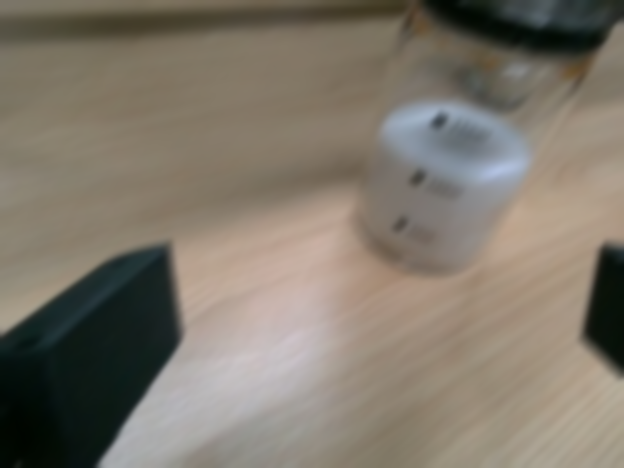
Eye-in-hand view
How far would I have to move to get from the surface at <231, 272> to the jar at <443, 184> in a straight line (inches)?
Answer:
2.4
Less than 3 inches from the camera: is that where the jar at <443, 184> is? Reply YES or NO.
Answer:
NO
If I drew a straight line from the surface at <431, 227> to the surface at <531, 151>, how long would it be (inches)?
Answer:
1.2
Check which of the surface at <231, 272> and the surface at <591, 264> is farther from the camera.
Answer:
surface at <591, 264>
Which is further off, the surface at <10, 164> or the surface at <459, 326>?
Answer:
surface at <10, 164>
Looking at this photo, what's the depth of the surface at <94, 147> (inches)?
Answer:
5.9
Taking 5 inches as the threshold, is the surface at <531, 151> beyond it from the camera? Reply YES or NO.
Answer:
NO
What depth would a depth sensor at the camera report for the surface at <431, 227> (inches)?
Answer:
4.5
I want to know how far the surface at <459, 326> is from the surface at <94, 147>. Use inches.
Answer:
5.2
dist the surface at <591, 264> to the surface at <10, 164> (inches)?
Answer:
7.7
